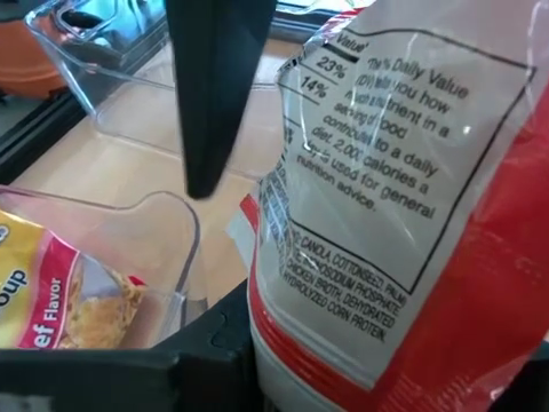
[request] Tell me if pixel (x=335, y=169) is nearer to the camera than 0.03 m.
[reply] no
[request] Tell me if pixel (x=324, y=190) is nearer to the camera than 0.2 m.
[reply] yes
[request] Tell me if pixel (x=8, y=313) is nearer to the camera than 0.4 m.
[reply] yes
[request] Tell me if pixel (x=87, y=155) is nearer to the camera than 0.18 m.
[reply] no
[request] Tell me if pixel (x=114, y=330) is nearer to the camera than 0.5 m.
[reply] yes
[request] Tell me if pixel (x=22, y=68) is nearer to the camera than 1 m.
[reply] no
